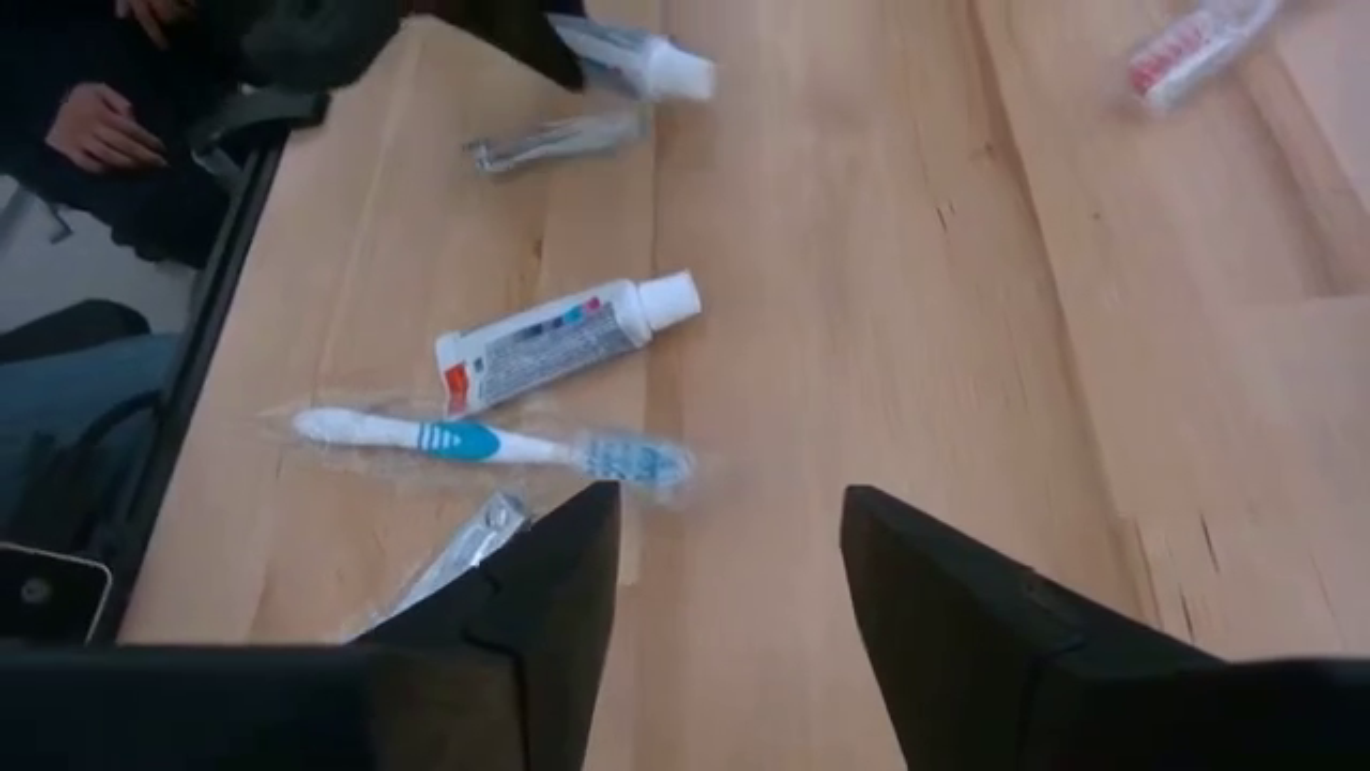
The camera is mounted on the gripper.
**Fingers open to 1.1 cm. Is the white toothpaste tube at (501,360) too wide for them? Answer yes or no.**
Yes

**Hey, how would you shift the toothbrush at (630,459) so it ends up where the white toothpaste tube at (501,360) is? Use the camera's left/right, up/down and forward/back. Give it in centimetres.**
4.8 cm left; 3.2 cm up; 3.5 cm forward

